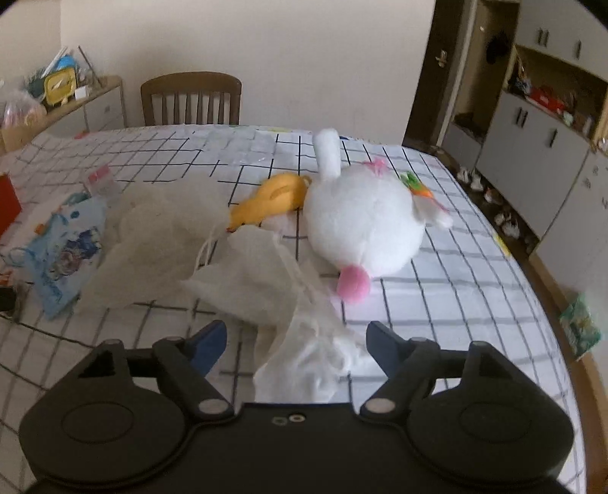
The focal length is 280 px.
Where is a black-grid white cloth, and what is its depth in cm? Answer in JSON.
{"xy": [463, 290], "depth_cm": 24.6}
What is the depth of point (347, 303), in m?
0.224
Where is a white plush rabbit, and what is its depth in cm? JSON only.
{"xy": [366, 222], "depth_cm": 20.3}
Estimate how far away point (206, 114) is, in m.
0.986
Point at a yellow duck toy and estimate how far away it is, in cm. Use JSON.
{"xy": [281, 194], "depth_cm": 28.5}
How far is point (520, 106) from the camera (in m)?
1.410
